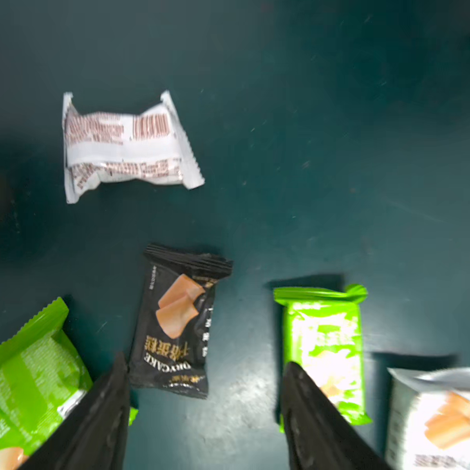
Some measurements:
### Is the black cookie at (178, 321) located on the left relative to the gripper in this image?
yep

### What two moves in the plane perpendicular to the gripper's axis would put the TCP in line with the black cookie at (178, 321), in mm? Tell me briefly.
Go 16mm to the left and 23mm down.

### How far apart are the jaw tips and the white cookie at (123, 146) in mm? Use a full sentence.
From the fingertips, the distance to the white cookie at (123, 146) comes to 114mm.

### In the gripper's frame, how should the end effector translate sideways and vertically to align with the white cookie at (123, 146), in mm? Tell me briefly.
Go 45mm to the left and 60mm up.

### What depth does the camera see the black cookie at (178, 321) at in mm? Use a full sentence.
The photo places the black cookie at (178, 321) at a depth of 148mm.

